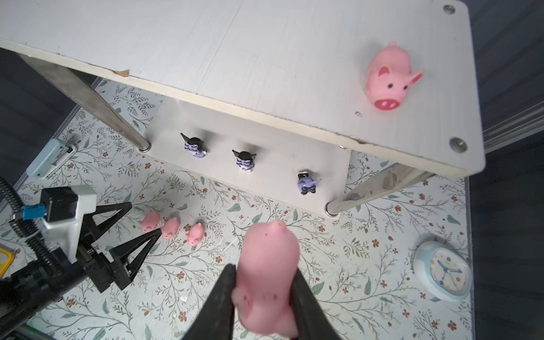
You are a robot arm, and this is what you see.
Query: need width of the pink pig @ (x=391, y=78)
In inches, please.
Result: About 1.4 in.
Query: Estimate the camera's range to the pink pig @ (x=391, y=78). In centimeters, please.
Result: About 14.1 cm.
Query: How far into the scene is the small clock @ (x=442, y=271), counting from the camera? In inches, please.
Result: About 16.0 in.
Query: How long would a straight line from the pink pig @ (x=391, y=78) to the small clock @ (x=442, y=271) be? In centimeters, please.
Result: About 47.6 cm.
